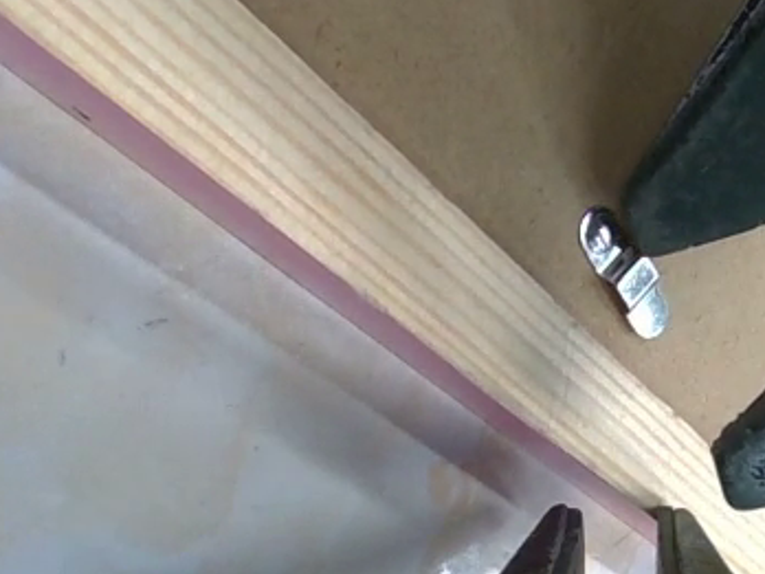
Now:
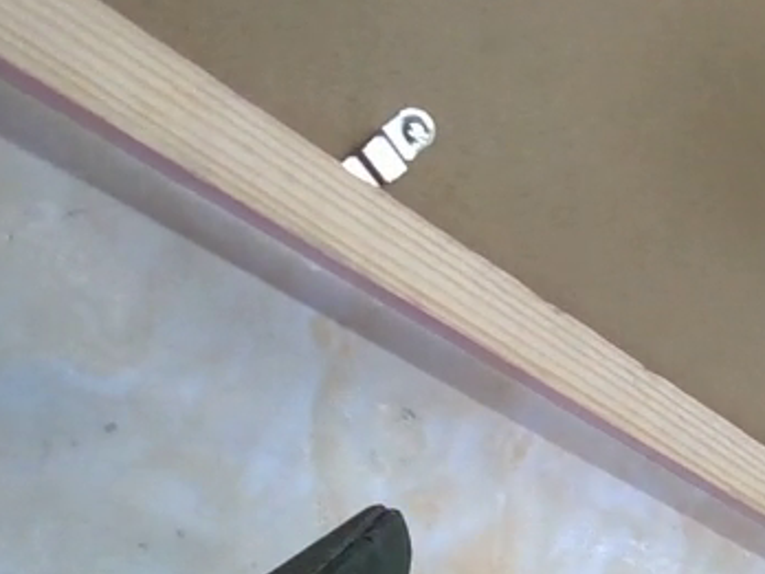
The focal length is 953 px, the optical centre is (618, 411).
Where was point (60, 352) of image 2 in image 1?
[110, 521]
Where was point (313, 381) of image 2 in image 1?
[422, 545]
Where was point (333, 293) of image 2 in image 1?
[459, 432]
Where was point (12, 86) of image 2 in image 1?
[93, 137]
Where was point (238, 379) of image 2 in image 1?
[335, 547]
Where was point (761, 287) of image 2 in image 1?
out of view
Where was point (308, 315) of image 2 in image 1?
[428, 461]
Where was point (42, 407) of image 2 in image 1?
out of view
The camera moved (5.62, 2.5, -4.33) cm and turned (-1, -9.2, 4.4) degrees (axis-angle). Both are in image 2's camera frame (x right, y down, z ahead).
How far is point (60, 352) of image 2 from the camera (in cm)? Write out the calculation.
In image 1: (110, 521)
Lens distortion: small
Corrected for the turn = (110, 521) rotated by (1, 9.2, -4.4) degrees = (302, 528)
Disparity in x = 302 - 60 = 242 px
Pixels from centre = 302 - 618 = -316 px
Depth = (focal length * move right - pixels from centre * move ahead) / disparity = (953 * 5.62 - (-316) * (-4.33)) / 242 = (5355.86 - 1368.28) / 242 = 3987.58 / 242 = 16.5 cm
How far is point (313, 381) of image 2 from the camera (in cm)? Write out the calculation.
In image 1: (422, 545)
Lens distortion: small
Corrected for the turn = (422, 545) rotated by (1, 9.2, -4.4) degrees = (588, 534)
Disparity in x = 588 - 313 = 275 px
Pixels from centre = 588 - 618 = -30 px
Depth = (focal length * move right - pixels from centre * move ahead) / disparity = (953 * 5.62 - (-30) * (-4.33)) / 275 = (5355.86 - 129.9) / 275 = 5225.96 / 275 = 19.0 cm
